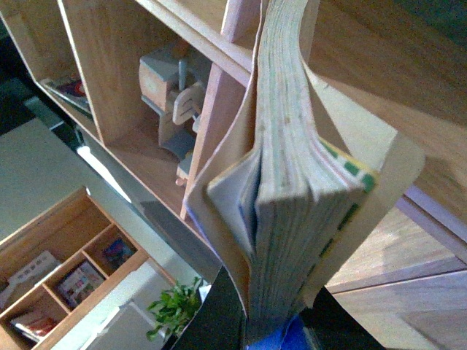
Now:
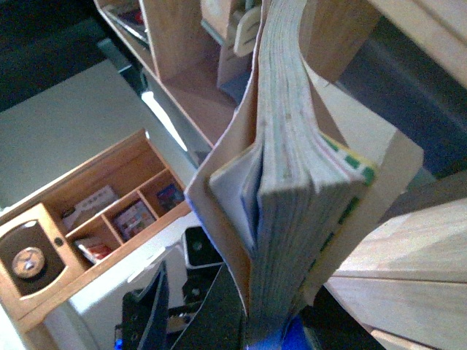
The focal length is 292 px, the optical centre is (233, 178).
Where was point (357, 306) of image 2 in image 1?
hidden
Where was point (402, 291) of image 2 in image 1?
hidden
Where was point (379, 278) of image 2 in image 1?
hidden
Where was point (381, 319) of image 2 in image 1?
hidden
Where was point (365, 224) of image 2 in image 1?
on the gripper
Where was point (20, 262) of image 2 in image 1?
out of view
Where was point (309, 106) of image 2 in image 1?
moved
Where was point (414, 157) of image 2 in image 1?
on the gripper
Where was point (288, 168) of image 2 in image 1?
moved
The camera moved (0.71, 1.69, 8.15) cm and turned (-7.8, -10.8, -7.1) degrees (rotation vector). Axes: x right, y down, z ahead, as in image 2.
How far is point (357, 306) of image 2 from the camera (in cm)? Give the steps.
Same point in image 1: hidden, so can't triangulate
Depth by eye ≈ 62.1 cm
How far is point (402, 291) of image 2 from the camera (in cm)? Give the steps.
Same point in image 1: hidden, so can't triangulate
Depth by eye ≈ 42.8 cm
